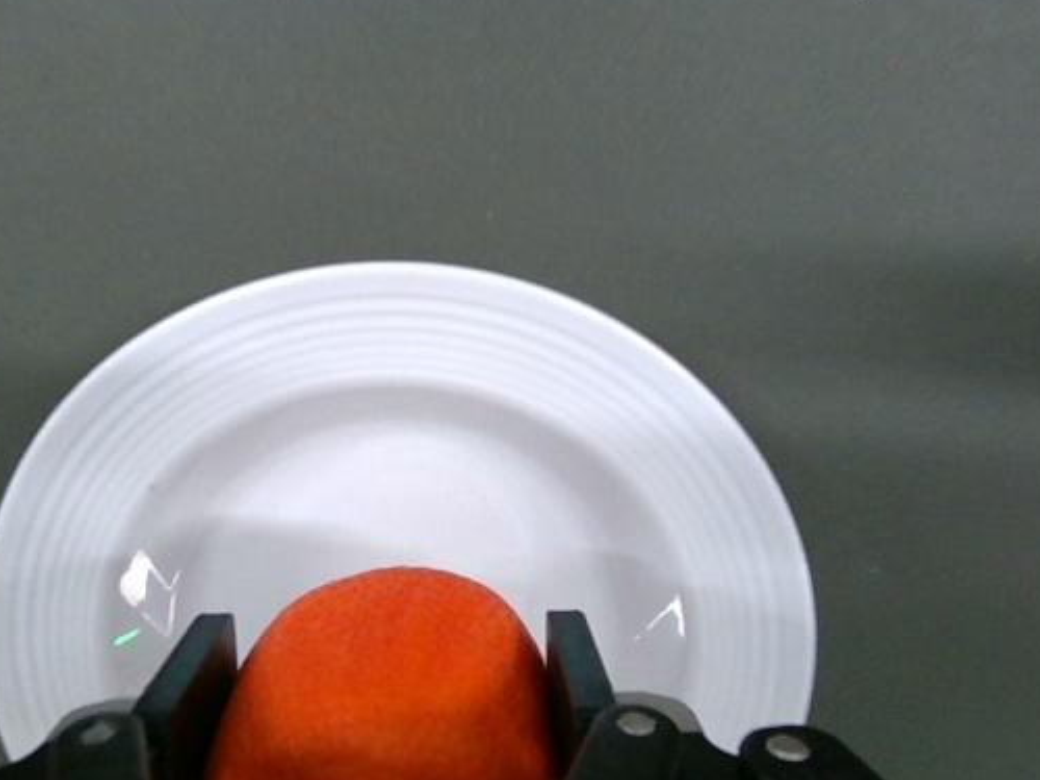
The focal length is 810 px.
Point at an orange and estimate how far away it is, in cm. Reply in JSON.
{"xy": [383, 739], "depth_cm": 11.8}
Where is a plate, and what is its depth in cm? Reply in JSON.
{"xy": [308, 427], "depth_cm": 21.8}
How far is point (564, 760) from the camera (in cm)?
12.8
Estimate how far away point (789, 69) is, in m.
0.210
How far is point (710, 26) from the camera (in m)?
0.208
